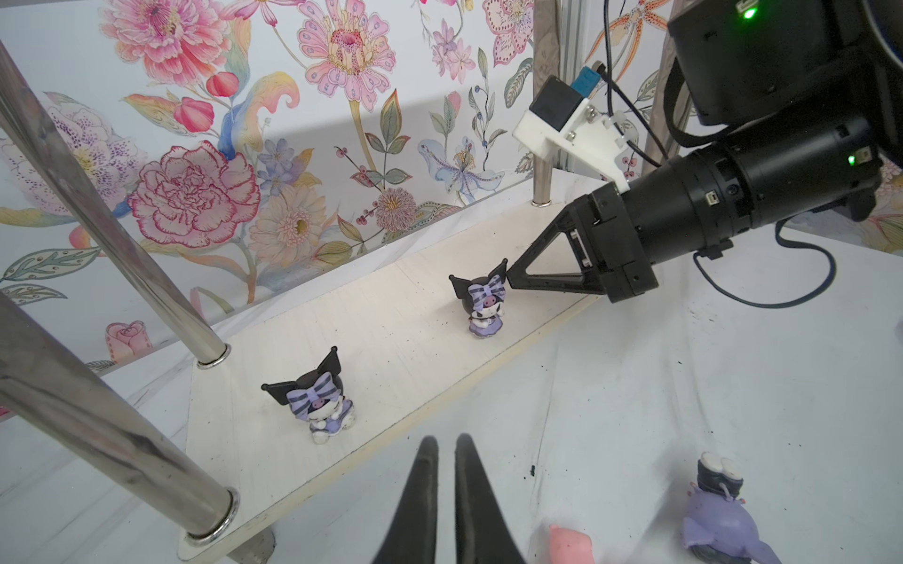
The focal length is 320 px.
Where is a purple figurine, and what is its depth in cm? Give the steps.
Location: (719, 533)
Opposite edges: (681, 535), (743, 507)
Size in pixels = √((743 − 681)² + (535 − 507)²) = 68 px
Real size ≈ 4.4 cm
Distance from the camera = focal length × real size / size in pixels = 320 × 4.4 / 68 = 20.7 cm
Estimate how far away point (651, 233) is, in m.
0.199
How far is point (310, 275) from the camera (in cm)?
58.0
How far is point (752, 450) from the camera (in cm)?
25.5
